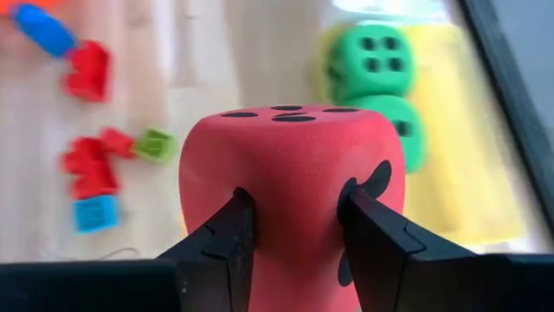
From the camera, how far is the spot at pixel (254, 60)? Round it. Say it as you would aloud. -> fifteen inches
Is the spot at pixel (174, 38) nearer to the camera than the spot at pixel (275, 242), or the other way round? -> the spot at pixel (275, 242)
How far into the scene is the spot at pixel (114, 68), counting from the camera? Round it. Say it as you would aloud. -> fourteen inches
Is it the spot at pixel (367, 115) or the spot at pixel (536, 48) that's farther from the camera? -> the spot at pixel (536, 48)
